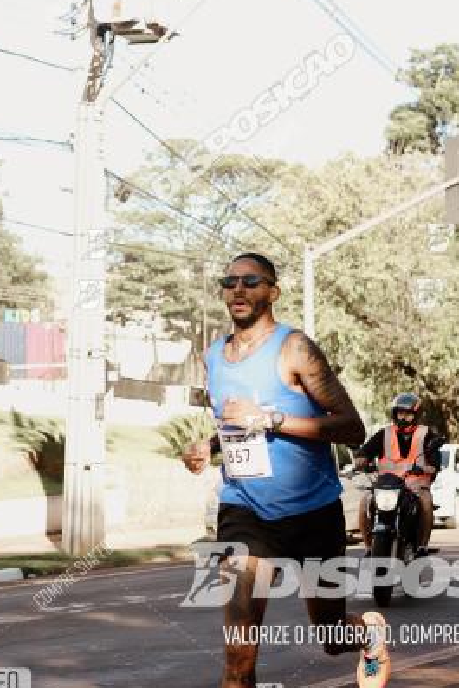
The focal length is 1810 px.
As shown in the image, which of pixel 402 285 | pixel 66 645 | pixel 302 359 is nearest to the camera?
pixel 302 359

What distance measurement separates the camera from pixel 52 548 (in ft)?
90.5

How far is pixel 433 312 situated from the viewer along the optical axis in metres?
49.6

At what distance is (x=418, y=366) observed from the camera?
50695mm

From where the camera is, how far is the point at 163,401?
57.9 m

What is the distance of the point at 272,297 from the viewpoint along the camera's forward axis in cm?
708

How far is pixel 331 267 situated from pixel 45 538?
69.5 feet

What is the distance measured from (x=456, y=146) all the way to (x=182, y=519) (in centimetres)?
1003

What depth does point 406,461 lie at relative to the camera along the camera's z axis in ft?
51.8

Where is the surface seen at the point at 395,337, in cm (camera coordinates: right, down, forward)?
(456, -19, 4993)

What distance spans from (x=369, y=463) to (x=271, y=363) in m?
8.61

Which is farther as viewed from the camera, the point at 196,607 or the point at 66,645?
the point at 196,607

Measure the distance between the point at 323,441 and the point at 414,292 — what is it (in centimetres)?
4302

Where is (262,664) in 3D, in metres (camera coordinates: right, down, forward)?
(0.22, 2.10, 11.91)

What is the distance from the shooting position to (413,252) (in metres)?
49.8

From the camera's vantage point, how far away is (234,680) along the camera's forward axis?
664 cm

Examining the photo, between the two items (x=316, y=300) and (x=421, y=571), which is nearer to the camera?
(x=421, y=571)

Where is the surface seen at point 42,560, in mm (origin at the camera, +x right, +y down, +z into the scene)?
(-2536, 2935, 24510)

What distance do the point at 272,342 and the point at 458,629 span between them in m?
7.43

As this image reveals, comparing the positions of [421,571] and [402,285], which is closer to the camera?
[421,571]

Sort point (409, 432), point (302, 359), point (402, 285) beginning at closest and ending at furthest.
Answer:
point (302, 359) < point (409, 432) < point (402, 285)

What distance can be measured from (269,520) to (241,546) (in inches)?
5.9

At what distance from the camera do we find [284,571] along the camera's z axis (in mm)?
7710
